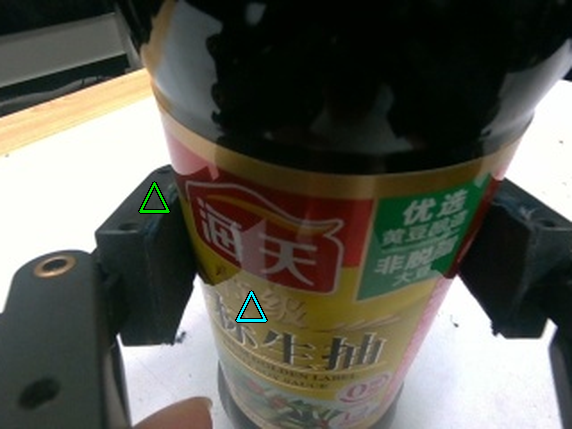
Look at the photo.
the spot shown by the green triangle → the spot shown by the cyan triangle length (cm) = 3.1
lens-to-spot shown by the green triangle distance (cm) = 8.4
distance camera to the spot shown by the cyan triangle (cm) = 7.7
